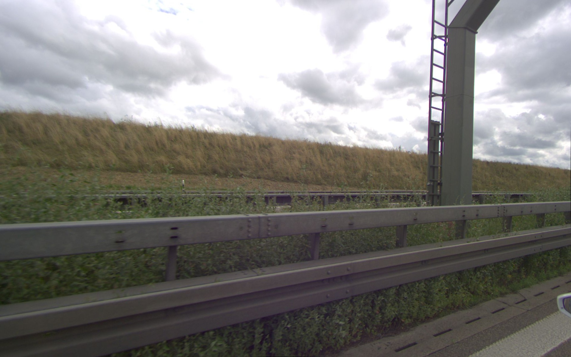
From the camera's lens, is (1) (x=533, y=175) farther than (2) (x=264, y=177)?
Yes

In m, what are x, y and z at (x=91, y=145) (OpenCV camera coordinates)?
(-14.03, -2.40, 20.92)

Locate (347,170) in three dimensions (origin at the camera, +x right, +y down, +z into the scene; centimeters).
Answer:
(649, -101, 3157)

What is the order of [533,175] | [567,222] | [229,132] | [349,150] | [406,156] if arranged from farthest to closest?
[533,175] → [406,156] → [349,150] → [229,132] → [567,222]

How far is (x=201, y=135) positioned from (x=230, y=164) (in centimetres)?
449

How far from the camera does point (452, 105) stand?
545cm

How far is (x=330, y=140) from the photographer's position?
3648 centimetres

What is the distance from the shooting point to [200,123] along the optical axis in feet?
93.0

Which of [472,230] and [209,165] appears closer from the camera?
[472,230]

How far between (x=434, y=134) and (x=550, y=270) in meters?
3.01

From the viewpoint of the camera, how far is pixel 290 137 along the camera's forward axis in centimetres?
3532

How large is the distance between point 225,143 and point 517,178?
52.8 meters

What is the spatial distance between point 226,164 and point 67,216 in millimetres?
22864

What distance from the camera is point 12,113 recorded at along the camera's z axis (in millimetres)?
20720

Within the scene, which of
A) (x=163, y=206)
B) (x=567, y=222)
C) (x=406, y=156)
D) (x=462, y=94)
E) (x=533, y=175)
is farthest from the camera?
(x=533, y=175)

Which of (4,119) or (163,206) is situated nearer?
(163,206)

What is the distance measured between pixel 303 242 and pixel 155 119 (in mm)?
26942

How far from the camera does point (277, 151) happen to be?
29.3 m

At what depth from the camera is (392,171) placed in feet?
117

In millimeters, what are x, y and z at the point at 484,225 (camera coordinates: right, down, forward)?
(3103, 688, 4628)

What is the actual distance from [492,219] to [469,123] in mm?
1804

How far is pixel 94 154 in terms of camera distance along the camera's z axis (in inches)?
790

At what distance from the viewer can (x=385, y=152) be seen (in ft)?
129
